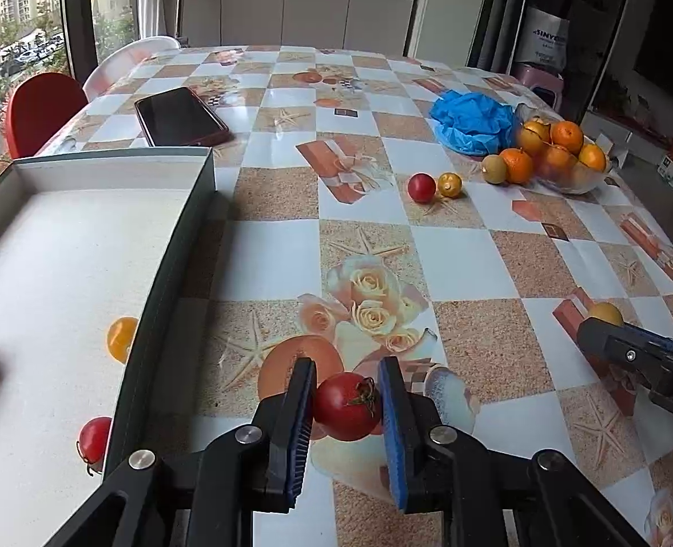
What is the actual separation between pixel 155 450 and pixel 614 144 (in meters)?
2.75

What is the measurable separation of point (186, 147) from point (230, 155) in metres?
0.06

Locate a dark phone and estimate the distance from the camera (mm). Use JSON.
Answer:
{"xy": [181, 116], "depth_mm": 314}

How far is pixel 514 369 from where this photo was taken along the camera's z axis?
17.2cm

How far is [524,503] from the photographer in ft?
0.19

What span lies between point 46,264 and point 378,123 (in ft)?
1.09

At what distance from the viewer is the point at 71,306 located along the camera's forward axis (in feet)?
0.54

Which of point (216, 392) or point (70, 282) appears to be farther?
point (70, 282)

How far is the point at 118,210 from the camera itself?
22.0 cm

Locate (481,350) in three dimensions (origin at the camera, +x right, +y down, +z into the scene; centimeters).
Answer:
(8.0, 4.2, 18.0)

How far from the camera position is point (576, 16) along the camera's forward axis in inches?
51.60

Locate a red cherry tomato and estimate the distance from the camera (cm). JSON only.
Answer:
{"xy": [347, 405], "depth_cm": 10.3}

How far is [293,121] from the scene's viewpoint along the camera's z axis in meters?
0.34

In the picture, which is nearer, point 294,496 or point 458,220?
point 294,496

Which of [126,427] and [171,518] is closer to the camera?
[171,518]

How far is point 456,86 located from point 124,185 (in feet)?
1.67

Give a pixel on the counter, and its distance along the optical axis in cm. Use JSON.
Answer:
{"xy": [476, 252], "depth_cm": 23.1}

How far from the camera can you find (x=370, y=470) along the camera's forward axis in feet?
0.44

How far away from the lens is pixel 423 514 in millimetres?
121

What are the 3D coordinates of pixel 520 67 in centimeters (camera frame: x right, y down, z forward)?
(88.8, -101.6, 134.0)
